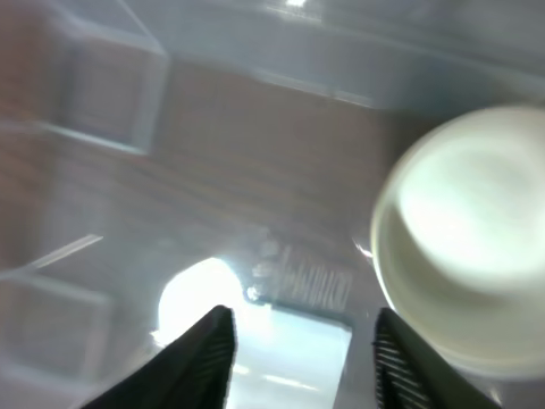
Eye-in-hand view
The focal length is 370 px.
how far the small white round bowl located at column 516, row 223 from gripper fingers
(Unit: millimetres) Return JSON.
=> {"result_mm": 171}
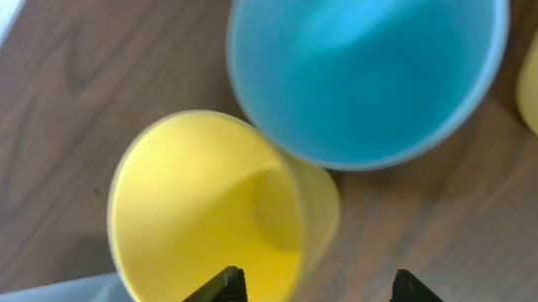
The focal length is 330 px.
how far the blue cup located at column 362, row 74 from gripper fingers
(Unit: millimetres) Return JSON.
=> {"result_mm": 120}
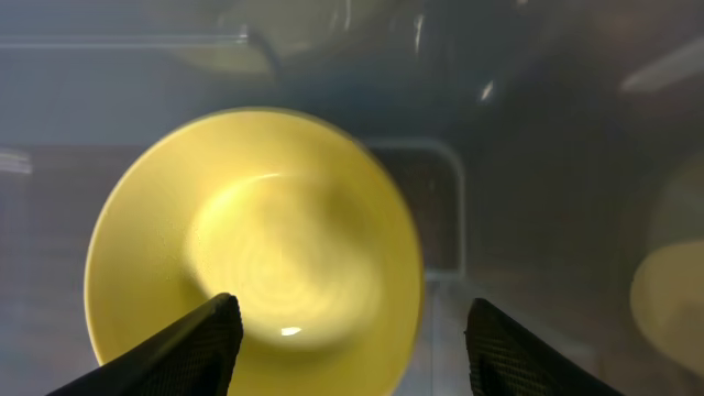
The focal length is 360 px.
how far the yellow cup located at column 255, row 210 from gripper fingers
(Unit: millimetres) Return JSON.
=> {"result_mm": 84}
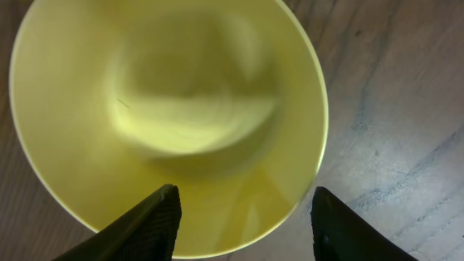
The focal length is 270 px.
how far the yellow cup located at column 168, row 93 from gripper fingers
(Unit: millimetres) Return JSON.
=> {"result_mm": 75}
